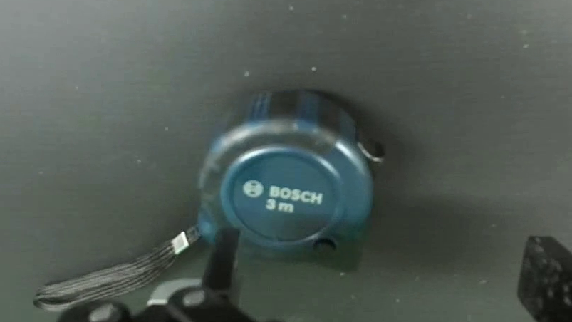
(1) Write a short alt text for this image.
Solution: A blue and black Bosch tape measure with a wrist strap lies on a dark grey surface near a gripper.
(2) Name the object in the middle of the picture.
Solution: A tape measure
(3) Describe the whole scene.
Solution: A blue and black Bosch tape measure marked 3 m rests on a plain dark grey surface scattered with small specks. A grey and black cord strap extends from its lower left side. Black gripper parts show along the bottom and at the right edge of the slightly blurry view.
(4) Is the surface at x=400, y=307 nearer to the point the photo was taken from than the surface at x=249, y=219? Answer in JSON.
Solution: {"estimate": false}
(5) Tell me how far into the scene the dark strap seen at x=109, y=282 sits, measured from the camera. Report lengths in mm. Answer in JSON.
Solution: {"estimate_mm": 237}
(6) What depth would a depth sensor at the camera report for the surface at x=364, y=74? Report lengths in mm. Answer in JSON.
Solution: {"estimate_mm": 190}
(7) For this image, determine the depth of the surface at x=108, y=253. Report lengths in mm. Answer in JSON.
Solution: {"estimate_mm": 233}
